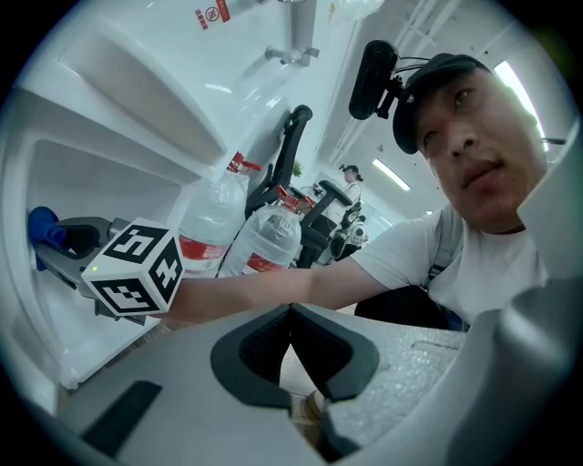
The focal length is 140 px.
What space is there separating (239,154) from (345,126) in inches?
133.74

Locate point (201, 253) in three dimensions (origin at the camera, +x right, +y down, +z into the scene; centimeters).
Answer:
(-24.6, 5.7, 33.7)

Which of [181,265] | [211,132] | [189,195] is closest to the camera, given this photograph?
[211,132]

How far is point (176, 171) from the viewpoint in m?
0.161

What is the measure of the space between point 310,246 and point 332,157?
4.012 m

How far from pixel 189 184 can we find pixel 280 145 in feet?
3.518

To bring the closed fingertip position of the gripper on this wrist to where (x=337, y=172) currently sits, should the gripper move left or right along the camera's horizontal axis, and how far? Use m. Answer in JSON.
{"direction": "right", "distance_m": 1.537}

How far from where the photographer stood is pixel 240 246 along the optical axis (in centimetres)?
52.4

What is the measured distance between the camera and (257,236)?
1.655 ft

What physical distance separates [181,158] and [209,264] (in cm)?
33.0

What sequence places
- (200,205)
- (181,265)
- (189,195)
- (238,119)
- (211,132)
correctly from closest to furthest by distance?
(211,132) < (181,265) < (238,119) < (189,195) < (200,205)

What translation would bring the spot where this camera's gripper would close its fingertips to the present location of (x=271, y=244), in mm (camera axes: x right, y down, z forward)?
(-82, -10, 401)

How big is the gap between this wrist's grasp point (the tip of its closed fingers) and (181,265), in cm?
14.3

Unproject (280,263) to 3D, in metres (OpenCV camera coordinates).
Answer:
(-0.046, 0.122, 0.538)

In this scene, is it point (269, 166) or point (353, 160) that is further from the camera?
point (353, 160)

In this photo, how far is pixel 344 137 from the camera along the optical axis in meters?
2.806

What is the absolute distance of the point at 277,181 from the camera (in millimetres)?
773

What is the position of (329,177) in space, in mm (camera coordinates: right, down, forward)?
(1264, -1846, 4349)

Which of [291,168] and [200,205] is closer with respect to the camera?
[200,205]

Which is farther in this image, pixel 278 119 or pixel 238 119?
pixel 278 119

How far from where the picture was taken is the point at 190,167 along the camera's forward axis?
5.98 inches

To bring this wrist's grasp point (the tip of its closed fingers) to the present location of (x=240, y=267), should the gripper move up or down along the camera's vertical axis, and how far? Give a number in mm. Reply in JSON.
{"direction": "down", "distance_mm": 80}

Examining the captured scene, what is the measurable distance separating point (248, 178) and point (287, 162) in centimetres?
43.7

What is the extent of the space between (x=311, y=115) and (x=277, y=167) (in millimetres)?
425

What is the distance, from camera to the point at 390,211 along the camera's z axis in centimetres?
409.8

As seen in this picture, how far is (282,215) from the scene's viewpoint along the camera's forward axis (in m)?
0.528

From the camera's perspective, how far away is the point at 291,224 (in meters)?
0.545
